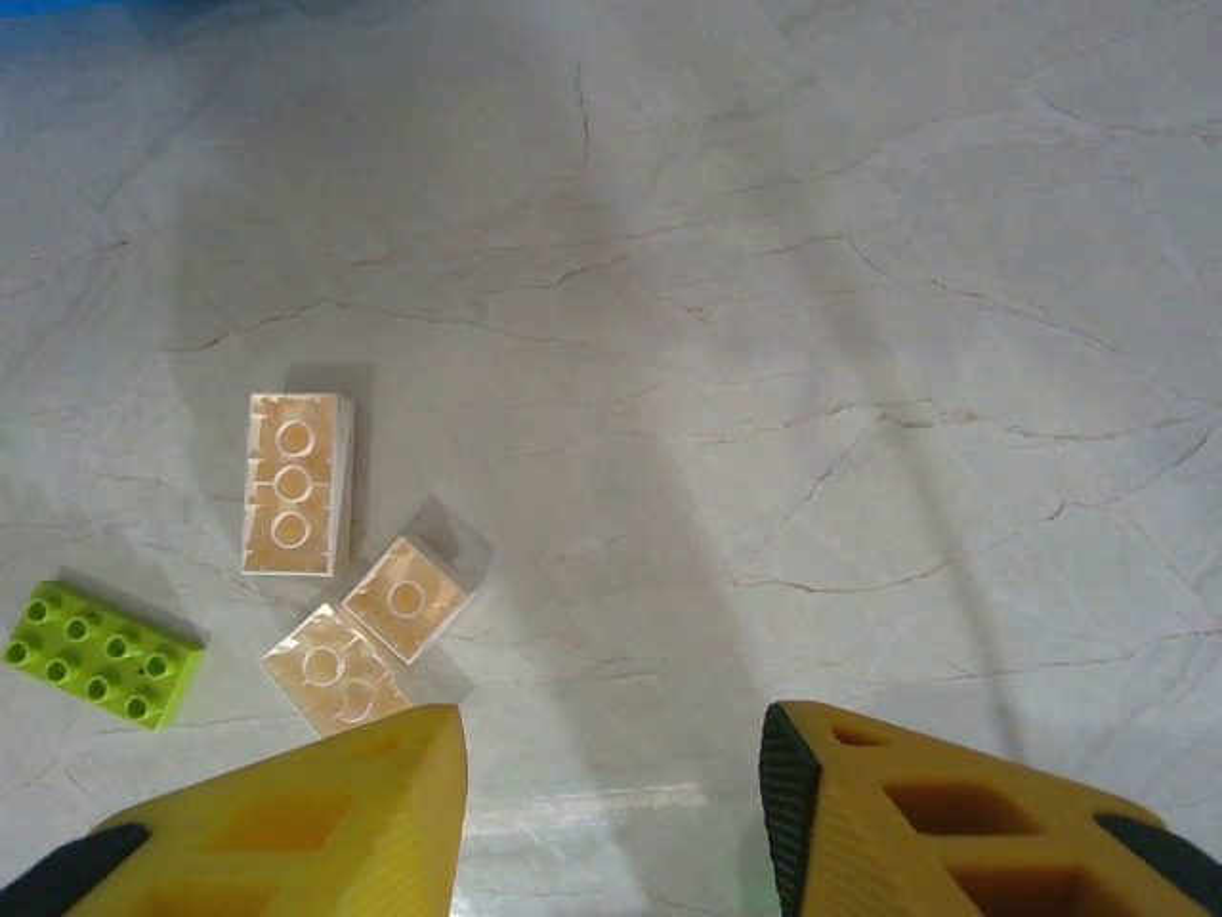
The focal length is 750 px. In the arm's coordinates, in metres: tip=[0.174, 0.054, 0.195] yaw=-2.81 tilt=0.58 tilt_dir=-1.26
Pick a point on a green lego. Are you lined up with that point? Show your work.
Green lego: pixel (104, 656)
Going straight down, the gripper lands at: (606, 616)
Error right in the image ≈ -0.182 m
Error up in the image ≈ -0.011 m
Image right, in the arm's axes = (cos(yaw), sin(yaw)) = (cos(-2.81), sin(-2.81)) = (-0.946, -0.326)
Image up, in the arm's axes = (-sin(yaw), cos(yaw)) = (0.326, -0.946)
Move = error right · image right + error up · image up = -0.182 · (-0.946, -0.326) + (-0.011) · (0.326, -0.946) = (0.169, 0.070) m
Goal = tip + move = (0.174, 0.054) + (0.169, 0.070) = (0.343, 0.124) m
Distance to move = √(0.169² + 0.070²) = 0.183 m
Lined up (within 0.02 m)? 0.183 ≥ 0.02, so no
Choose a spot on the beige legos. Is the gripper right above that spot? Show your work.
Beige legos: pixel (296, 482)
Going straight down, the gripper lands at: (606, 616)
Error right in the image ≈ -0.108 m
Error up in the image ≈ 0.049 m
Image right, in the arm's axes = (cos(yaw), sin(yaw)) = (cos(-2.81), sin(-2.81)) = (-0.946, -0.326)
Image up, in the arm's axes = (-sin(yaw), cos(yaw)) = (0.326, -0.946)
Move = error right · image right + error up · image up = -0.108 · (-0.946, -0.326) + 0.049 · (0.326, -0.946) = (0.118, -0.011) m
Goal = tip + move = (0.174, 0.054) + (0.118, -0.011) = (0.292, 0.043) m
Distance to move = √(0.118² + (-0.011)²) = 0.119 m
Lined up (within 0.02 m)? 0.119 ≥ 0.02, so no
